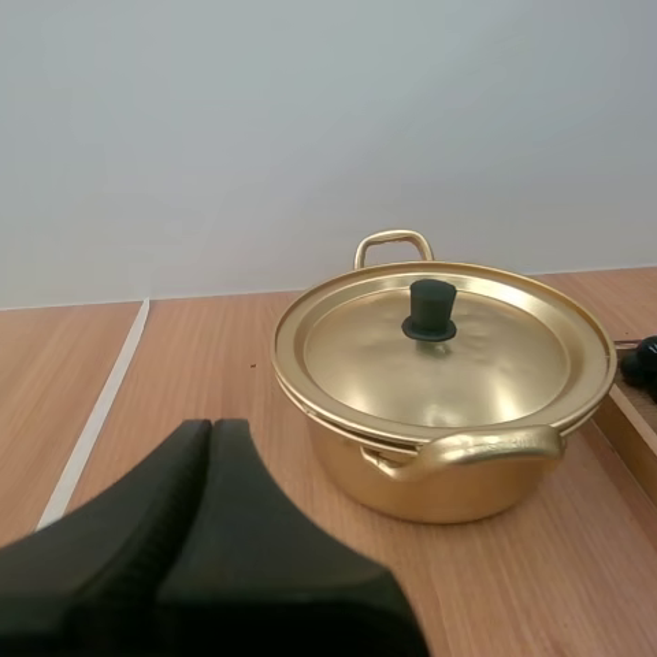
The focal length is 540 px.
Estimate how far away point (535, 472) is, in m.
0.245
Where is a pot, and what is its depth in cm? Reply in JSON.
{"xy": [441, 379], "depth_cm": 24.9}
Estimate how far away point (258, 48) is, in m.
0.397
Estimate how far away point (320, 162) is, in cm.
44.1
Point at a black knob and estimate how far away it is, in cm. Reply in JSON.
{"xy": [431, 297], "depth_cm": 26.5}
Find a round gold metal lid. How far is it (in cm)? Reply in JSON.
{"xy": [530, 362], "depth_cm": 25.6}
